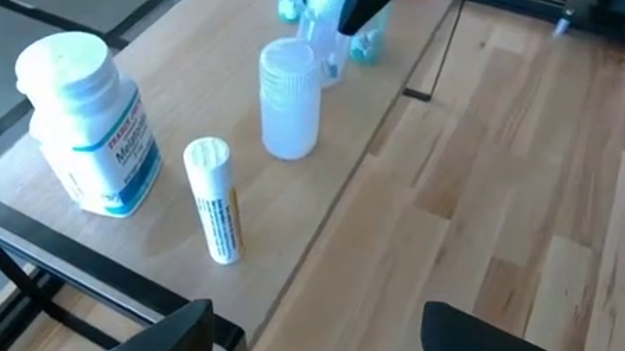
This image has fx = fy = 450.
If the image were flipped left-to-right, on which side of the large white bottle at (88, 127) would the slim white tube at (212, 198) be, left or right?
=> Left
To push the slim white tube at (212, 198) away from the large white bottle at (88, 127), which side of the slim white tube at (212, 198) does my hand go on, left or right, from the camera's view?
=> Left
